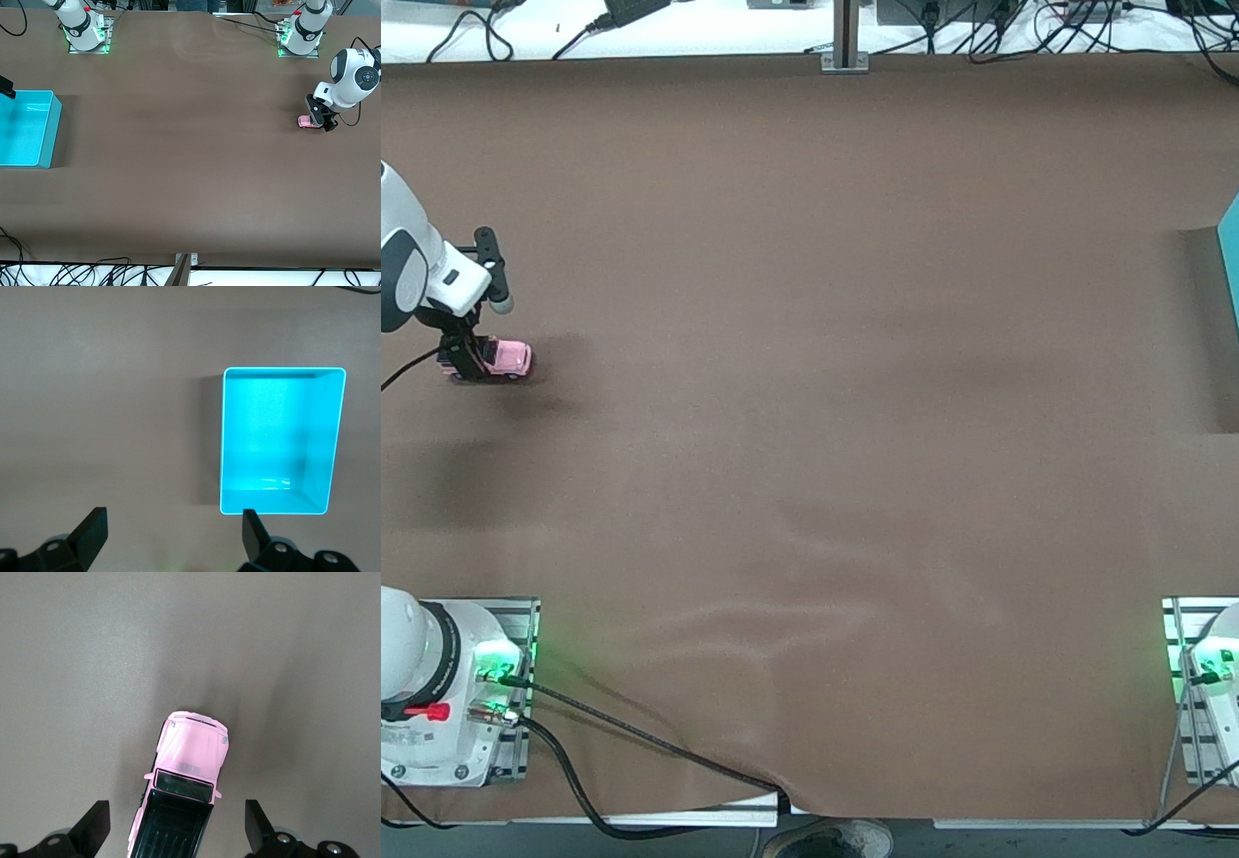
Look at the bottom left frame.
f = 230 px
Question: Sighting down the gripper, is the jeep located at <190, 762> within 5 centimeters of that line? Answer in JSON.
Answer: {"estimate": true}

